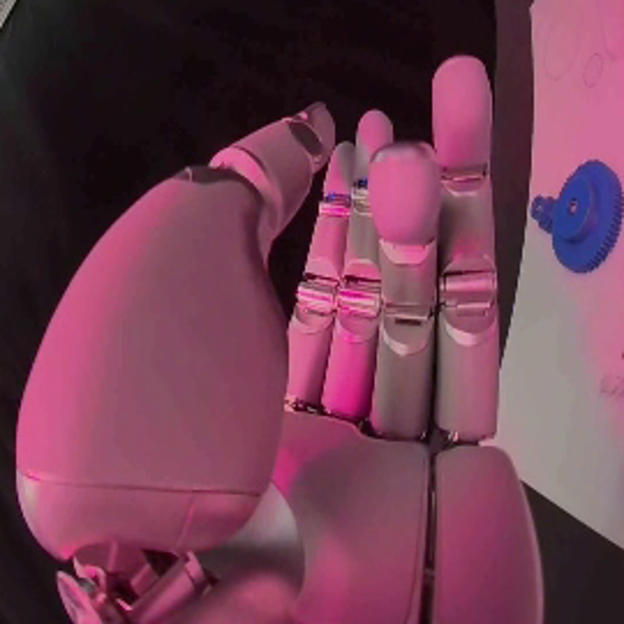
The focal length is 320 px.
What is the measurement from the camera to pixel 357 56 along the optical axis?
23.84 inches

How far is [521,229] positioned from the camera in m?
0.26

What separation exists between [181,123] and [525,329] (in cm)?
70.8

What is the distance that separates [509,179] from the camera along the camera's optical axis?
28.6 cm

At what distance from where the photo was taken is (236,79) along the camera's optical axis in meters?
0.61

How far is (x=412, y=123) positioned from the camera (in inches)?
23.58

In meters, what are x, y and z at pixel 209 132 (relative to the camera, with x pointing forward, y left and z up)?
(0.611, 0.225, 0.315)

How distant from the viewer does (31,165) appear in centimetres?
62.2

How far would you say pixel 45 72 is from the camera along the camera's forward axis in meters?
0.63

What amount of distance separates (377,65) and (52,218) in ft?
2.91

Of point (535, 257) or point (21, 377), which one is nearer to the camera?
point (535, 257)

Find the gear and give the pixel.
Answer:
[581,216]

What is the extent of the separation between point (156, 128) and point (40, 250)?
42.6 cm

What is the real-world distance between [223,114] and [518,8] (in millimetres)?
590

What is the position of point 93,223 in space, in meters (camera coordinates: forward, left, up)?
(0.615, 0.524, 0.153)

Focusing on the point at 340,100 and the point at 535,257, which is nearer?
the point at 535,257

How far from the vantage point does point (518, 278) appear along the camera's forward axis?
24.8 centimetres
